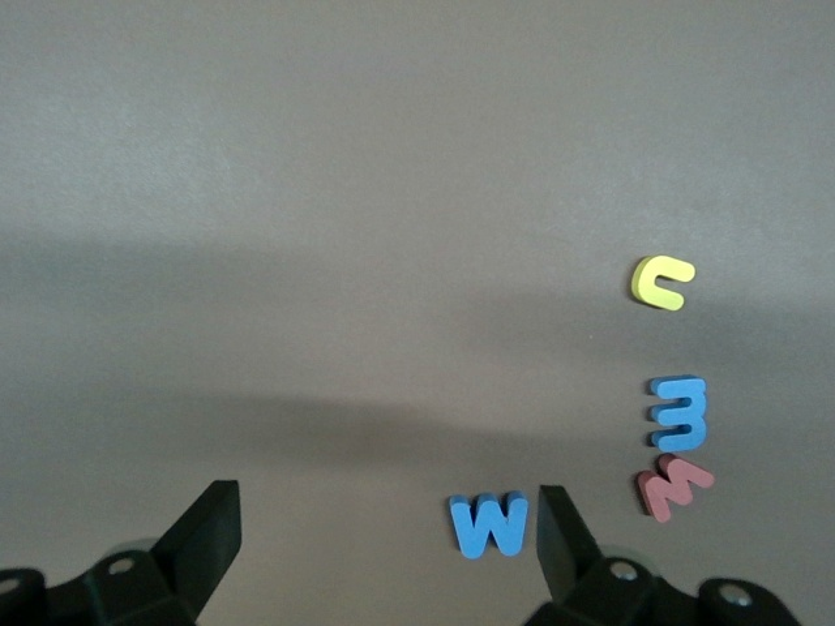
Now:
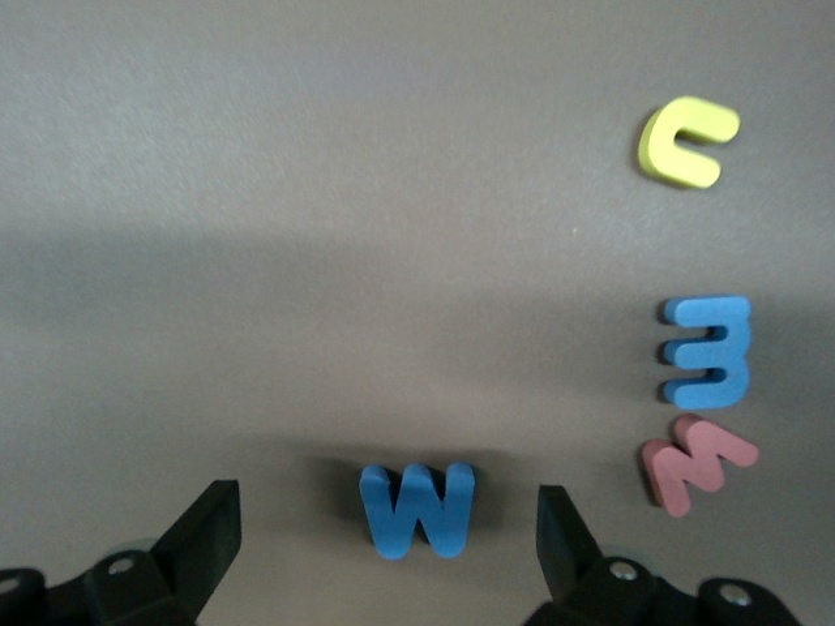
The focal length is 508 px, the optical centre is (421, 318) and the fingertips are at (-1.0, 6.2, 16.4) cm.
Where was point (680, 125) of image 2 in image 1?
[658, 273]
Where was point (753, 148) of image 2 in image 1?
[703, 285]
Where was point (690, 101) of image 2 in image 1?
[664, 257]
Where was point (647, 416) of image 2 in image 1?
[640, 455]
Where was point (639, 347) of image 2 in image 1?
[634, 409]
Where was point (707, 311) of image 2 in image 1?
[678, 387]
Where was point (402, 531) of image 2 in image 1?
[479, 541]
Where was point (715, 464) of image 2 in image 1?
[686, 487]
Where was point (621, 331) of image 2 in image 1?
[621, 399]
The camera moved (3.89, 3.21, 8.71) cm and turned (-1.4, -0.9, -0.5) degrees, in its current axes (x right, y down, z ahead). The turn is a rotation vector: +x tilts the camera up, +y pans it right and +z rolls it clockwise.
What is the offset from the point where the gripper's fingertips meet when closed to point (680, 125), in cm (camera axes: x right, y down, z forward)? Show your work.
Same point in image 1: (658, 273)
Lens distortion: small
Without the rotation = (658, 273) rotated by (1.4, 0.9, 0.5) degrees = (669, 262)
Parallax in y = 262 - 125 = 137 px
Pixels from centre = 262 - 318 = -56 px
Depth = (focal length × move down - pixels from centre × move ahead) / parallax = (508 × 3.21 - (-56) × 8.71) / 137 = (1630.68 - (-487.76)) / 137 = 2118.44 / 137 = 15.5 cm
Right of the camera = (x - centre x) × depth / focal length = (680 - 421) × 15.5 / 508 = 7.9 cm
Down from the camera = (y - centre y) × depth / focal length = (125 - 318) × 15.5 / 508 = -5.9 cm
From the fingertips = (right, down, depth) - fingertips = (7.9, -5.9, 15.5) - (-1.0, 6.2, 16.4) = (8.9, -12.1, -0.9) cm
Between the fingers? no
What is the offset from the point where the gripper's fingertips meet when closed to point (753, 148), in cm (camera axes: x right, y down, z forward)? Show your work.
Same point in image 1: (703, 285)
Lens distortion: small
Without the rotation = (703, 285) rotated by (1.4, 0.9, 0.5) degrees = (714, 275)
Parallax in y = 275 - 148 = 127 px
Pixels from centre = 275 - 318 = -43 px
Depth = (focal length × move down - pixels from centre × move ahead) / parallax = (508 × 3.21 - (-43) × 8.71) / 127 = (1630.68 - (-374.53)) / 127 = 2005.21 / 127 = 15.8 cm
Right of the camera = (x - centre x) × depth / focal length = (753 - 421) × 15.8 / 508 = 10.3 cm
Down from the camera = (y - centre y) × depth / focal length = (148 - 318) × 15.8 / 508 = -5.3 cm
From the fingertips = (right, down, depth) - fingertips = (10.3, -5.3, 15.8) - (-1.0, 6.2, 16.4) = (11.3, -11.5, -0.6) cm
Between the fingers? no
